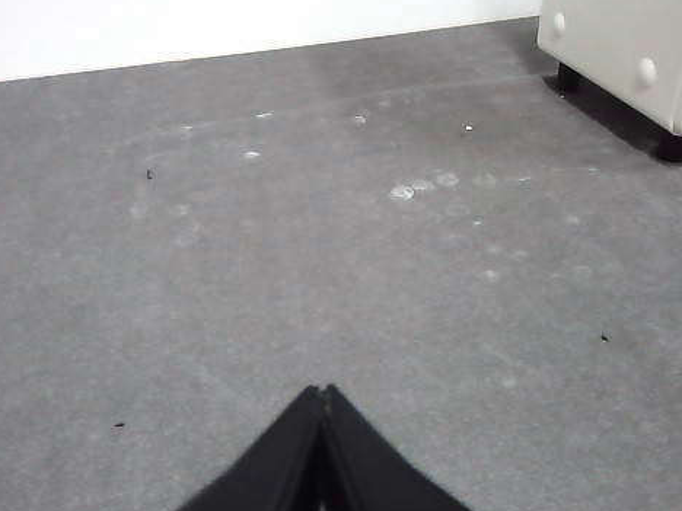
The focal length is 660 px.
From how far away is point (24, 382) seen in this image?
0.302m

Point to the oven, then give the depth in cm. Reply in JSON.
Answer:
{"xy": [673, 25], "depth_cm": 40.6}

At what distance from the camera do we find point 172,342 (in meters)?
0.321

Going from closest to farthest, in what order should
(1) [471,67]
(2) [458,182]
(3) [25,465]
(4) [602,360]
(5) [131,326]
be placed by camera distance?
(3) [25,465], (4) [602,360], (5) [131,326], (2) [458,182], (1) [471,67]

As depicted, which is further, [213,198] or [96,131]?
[96,131]

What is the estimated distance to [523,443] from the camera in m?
0.260

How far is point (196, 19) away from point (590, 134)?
1.365ft

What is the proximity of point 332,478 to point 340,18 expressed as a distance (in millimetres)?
681

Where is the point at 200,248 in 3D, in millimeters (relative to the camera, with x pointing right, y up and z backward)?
(-84, 4, -393)

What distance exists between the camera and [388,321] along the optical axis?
0.326m

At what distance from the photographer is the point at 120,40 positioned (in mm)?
683

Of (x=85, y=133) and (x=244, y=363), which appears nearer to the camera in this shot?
(x=244, y=363)

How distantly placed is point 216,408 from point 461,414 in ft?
0.340

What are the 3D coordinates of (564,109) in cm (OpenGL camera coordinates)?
(17.6, 11.5, -53.4)

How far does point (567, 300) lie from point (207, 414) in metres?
0.184

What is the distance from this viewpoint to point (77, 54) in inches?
26.88

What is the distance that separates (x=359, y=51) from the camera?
69.3 centimetres

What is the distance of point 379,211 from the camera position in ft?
1.368
